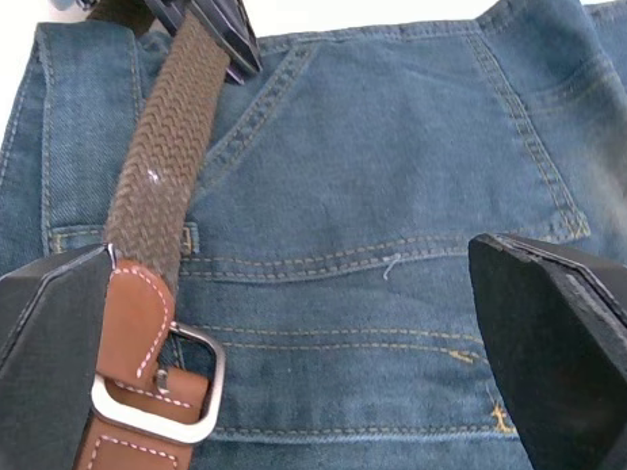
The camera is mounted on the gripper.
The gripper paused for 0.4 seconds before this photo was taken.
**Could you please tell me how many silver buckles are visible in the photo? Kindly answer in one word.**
One

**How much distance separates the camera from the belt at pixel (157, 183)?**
166 millimetres

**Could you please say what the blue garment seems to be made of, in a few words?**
Blue denim fabric

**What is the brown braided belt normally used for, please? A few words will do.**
Holding up clothing at the waist

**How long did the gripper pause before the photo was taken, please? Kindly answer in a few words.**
0.4 seconds

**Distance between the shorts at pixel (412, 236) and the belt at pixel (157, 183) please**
110 millimetres

